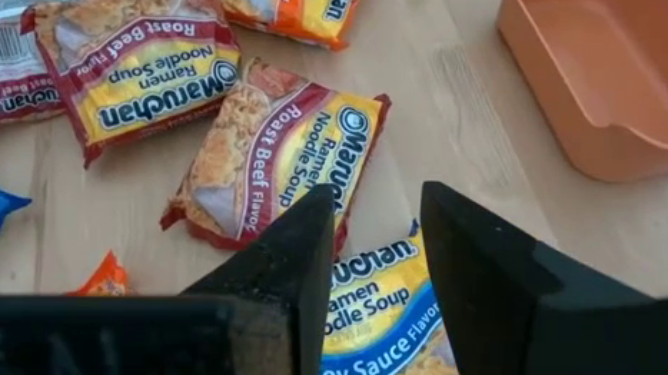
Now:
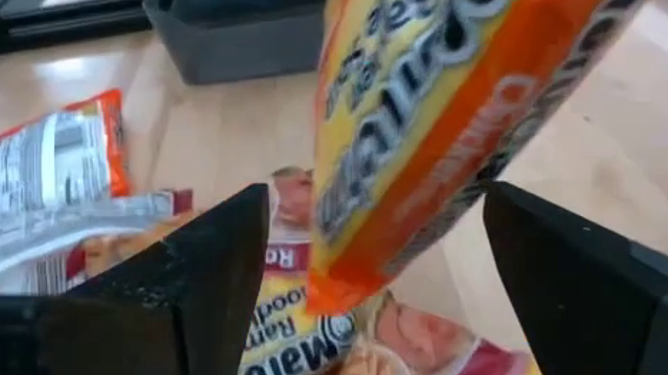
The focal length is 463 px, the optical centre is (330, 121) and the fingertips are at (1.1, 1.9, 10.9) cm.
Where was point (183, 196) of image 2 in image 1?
out of view
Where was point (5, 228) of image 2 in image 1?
out of view
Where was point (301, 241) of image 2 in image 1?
[201, 20]
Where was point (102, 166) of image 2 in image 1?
out of view
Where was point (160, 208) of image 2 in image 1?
out of view
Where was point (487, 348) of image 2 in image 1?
[313, 86]
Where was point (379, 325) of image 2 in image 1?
[250, 74]
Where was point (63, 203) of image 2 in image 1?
out of view
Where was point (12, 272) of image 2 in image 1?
out of view
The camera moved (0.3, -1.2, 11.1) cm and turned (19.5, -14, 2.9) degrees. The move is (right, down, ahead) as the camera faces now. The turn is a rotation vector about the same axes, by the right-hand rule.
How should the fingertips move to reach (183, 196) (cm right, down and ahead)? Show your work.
In image 1: out of view, so can't triangulate
Estimated depth ≈ 30.5 cm
Right of the camera = (x - centre x) · depth / focal length = (183 - 330) · 30.5 / 463 = -9.7 cm
Down from the camera = (y - centre y) · depth / focal length = (196 - 121) · 30.5 / 463 = 4.9 cm
From the fingertips = (right, down, depth) - fingertips = (-9.7, 4.9, 30.5) - (1.1, 1.9, 10.9) = (-10.8, 3.0, 19.6) cm
Is that point where the fingertips would close? no
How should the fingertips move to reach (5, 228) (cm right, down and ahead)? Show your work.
In image 1: out of view, so can't triangulate
Estimated depth ≈ 24.5 cm
Right of the camera ≈ -17.5 cm
Down from the camera ≈ 5.8 cm
From the fingertips = (right, down, depth) - fingertips = (-17.5, 5.8, 24.5) - (1.1, 1.9, 10.9) = (-18.6, 3.9, 13.6) cm
Is that point where the fingertips would close? no
